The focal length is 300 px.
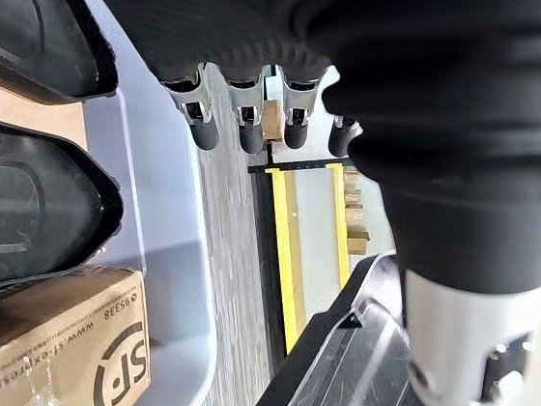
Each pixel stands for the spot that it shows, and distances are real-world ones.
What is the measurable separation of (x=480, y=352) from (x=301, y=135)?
0.481 feet

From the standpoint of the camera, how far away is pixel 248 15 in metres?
0.072

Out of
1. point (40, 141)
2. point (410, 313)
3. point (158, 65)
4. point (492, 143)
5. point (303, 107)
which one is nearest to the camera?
point (492, 143)

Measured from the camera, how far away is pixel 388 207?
6.9 centimetres

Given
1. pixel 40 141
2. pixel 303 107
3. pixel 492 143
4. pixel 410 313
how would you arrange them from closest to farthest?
pixel 492 143
pixel 410 313
pixel 303 107
pixel 40 141

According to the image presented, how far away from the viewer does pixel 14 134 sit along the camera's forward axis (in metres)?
0.233

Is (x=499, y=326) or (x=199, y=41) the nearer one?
(x=499, y=326)

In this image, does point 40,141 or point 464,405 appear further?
point 40,141

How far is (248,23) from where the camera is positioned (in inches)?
2.94

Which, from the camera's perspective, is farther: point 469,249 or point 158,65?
point 158,65

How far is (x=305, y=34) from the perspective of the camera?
0.212ft

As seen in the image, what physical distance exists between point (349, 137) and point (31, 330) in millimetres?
225

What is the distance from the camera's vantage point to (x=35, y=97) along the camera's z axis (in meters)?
0.246

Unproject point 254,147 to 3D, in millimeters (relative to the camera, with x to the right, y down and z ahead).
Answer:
(-10, -35, 191)

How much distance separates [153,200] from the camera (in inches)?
13.13

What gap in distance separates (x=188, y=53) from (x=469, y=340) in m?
0.102

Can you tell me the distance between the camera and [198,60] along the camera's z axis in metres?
0.095

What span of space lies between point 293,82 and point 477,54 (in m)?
0.103

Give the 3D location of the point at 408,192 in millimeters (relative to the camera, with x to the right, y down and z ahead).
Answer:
(27, -2, 60)

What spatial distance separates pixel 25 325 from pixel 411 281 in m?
0.233

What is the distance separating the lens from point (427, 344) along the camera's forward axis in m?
0.070

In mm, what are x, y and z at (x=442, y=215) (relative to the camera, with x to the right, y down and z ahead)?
(33, 2, 57)

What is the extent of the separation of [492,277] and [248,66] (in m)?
0.085
